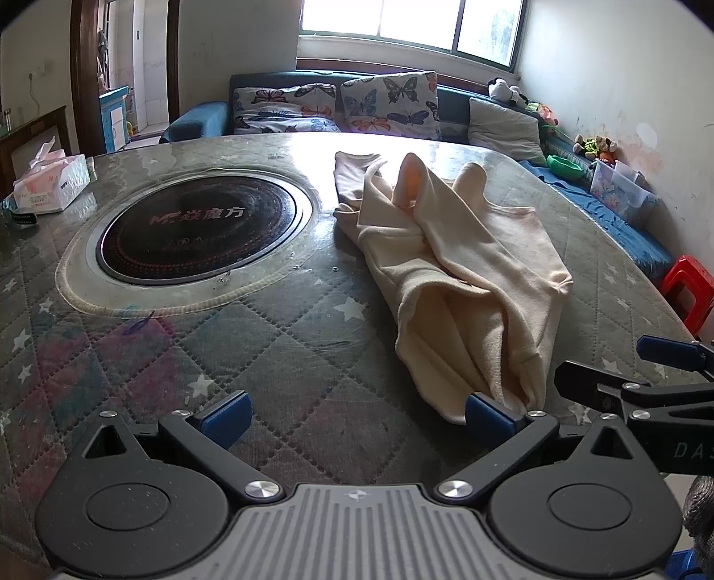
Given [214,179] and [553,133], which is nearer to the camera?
[214,179]

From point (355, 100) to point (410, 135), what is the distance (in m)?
0.398

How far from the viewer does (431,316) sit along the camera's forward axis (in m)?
0.196

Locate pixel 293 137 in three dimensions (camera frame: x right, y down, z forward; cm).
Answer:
(-12.5, -33.2, 55.6)

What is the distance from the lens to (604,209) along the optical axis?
1475 mm

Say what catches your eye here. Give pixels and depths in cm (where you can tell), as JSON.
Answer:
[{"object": "white tissue box", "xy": [51, 183]}, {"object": "crumpled cream fleece garment", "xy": [464, 272]}, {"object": "round black induction cooktop", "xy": [199, 225], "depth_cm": 31.2}, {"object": "grey quilted star-patterned desk", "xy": [277, 339], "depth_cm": 21.3}]

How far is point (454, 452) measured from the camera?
168 millimetres

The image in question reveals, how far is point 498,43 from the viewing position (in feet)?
7.087

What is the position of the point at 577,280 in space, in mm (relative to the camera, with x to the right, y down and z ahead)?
(242, -36, 312)

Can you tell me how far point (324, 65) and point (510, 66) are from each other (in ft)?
6.195

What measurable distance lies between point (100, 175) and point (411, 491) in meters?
0.650

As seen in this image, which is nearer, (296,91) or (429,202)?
(429,202)

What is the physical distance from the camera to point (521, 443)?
0.248 feet

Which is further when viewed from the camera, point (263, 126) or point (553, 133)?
point (553, 133)

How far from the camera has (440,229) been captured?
281mm

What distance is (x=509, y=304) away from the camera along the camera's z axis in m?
0.194

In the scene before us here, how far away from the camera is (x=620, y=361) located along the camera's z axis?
229mm

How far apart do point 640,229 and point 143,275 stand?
2.249m
